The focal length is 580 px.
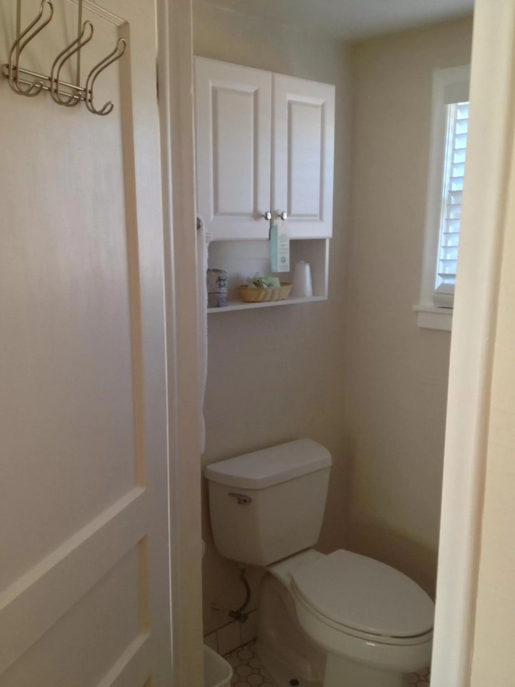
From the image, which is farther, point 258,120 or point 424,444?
point 424,444

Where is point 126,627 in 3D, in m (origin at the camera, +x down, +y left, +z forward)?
(0.56, 0.26, 1.15)

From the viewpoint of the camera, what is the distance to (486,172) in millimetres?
487

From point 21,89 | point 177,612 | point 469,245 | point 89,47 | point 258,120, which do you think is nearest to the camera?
point 469,245

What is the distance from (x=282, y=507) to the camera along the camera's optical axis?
79.6 inches

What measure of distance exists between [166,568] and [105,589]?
0.28 meters

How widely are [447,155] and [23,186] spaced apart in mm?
1670

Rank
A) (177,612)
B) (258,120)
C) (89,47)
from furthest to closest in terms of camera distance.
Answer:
(258,120), (177,612), (89,47)

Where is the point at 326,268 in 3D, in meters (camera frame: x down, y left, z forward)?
(-0.27, -0.25, 2.10)

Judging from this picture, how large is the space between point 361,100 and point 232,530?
1655mm

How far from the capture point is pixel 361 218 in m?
2.31

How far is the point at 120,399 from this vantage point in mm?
1062

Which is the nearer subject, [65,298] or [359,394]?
[65,298]

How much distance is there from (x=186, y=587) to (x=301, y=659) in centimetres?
92

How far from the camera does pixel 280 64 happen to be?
6.48ft

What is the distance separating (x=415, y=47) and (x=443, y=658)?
2.03 metres

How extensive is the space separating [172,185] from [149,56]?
26 cm

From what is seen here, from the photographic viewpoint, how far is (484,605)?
538 millimetres

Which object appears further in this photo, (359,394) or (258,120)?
(359,394)

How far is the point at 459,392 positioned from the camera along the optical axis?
534 mm

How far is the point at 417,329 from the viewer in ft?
7.20

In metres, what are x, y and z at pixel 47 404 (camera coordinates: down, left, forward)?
(0.09, 0.31, 0.85)

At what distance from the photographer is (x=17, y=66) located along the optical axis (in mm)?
720
